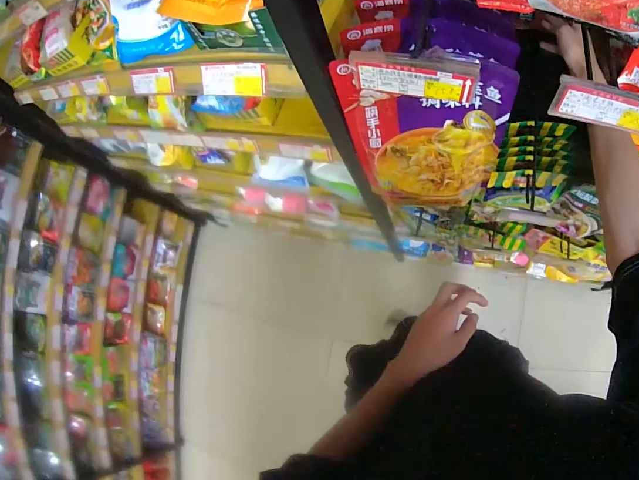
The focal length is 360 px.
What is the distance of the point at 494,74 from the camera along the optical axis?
294 mm

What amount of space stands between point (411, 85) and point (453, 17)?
130mm

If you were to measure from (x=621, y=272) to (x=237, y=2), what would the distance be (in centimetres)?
46.4

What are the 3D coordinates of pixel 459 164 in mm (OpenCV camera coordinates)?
(174, -96, 422)

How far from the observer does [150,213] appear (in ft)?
4.657

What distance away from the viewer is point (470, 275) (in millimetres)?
1414

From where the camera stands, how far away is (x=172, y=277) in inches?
64.92

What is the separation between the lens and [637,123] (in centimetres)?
19.4

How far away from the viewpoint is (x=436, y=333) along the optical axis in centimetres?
45.6

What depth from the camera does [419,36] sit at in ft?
1.093

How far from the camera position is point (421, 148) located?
0.421 metres

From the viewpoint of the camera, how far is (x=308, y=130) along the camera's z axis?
538 millimetres

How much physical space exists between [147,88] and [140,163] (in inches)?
25.68

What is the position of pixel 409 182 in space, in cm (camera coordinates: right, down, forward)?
(11.9, -7.7, 46.7)

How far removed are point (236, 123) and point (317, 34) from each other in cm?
30.9

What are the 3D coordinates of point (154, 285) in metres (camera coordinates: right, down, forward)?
(-0.808, 0.222, 1.597)

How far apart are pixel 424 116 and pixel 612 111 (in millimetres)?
212

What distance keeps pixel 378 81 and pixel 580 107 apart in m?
0.167
